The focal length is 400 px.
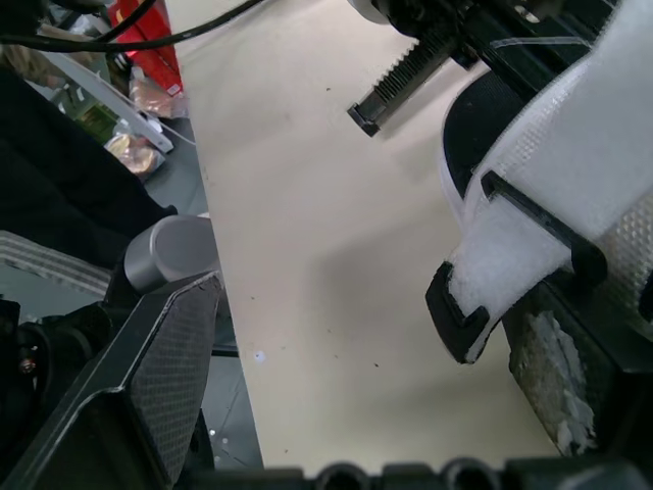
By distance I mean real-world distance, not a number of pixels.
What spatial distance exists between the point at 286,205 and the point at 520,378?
13.5 cm

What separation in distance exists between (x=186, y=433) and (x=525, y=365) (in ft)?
0.212

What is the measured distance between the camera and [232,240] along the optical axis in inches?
7.52

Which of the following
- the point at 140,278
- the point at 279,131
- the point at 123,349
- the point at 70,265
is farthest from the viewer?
the point at 70,265

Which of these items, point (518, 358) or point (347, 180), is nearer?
point (518, 358)

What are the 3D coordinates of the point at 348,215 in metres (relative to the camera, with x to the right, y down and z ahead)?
(0.008, -0.013, 0.171)

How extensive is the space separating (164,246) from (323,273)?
0.241 meters

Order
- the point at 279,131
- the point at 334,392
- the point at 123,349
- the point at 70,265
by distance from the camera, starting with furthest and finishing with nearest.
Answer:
the point at 70,265, the point at 279,131, the point at 334,392, the point at 123,349

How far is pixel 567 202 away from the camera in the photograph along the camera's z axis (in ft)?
0.213

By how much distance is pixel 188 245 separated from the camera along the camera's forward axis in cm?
37.0

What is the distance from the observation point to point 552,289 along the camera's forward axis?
0.212 feet

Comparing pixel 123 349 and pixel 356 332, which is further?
pixel 356 332

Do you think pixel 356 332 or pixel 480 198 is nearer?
pixel 480 198

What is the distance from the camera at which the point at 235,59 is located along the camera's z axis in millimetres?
256

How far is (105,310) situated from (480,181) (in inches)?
11.30

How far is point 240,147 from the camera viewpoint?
0.220 meters

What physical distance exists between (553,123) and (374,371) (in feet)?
0.317

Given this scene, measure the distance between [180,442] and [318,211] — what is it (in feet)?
0.397

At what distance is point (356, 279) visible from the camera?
156 mm

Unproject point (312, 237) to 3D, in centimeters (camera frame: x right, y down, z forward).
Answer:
(-0.7, -0.4, 17.5)

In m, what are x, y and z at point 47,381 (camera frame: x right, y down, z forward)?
(-0.174, 0.084, 0.243)

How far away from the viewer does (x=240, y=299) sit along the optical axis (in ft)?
0.568

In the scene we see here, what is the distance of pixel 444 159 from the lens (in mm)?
115
